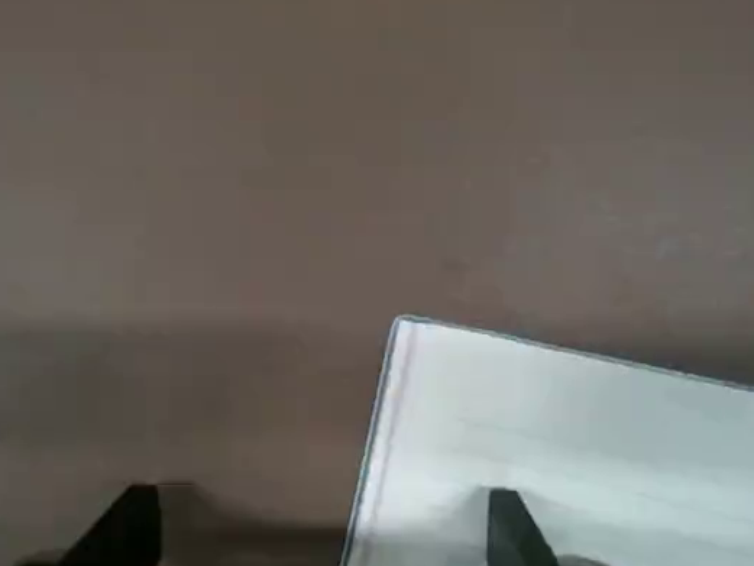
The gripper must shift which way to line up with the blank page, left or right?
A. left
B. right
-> B
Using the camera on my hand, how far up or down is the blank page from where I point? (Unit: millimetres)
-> Up: 12 mm
